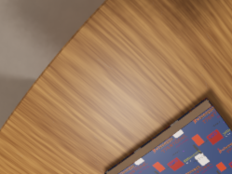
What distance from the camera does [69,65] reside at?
0.808ft

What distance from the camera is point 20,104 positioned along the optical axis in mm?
265

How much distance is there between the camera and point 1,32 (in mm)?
1139

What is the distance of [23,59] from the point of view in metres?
1.194

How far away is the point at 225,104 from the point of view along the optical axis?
0.838 ft

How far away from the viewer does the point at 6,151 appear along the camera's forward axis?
11.54 inches

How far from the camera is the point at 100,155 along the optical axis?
0.288 meters

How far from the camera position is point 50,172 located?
304 millimetres
